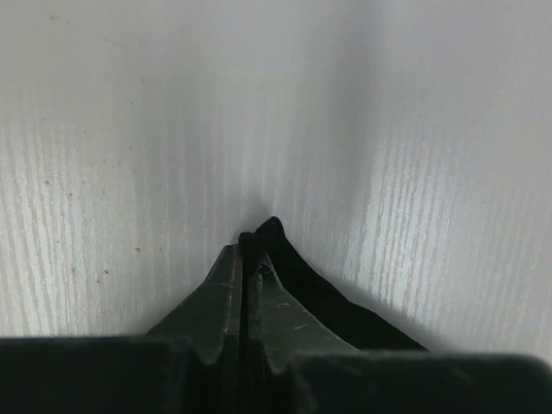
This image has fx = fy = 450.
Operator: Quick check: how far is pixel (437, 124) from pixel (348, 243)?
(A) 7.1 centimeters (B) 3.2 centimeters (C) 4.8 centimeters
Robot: (C)
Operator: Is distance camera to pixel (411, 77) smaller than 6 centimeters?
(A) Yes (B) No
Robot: (B)
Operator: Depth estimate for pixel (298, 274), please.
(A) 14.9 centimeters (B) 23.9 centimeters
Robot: (A)
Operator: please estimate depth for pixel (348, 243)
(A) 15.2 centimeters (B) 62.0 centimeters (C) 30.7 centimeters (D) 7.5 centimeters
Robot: (A)
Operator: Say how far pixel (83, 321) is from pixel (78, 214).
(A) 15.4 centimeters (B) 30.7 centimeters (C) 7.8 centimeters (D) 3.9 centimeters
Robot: (D)
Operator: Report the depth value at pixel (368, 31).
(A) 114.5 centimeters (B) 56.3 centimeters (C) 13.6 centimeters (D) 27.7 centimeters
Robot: (C)
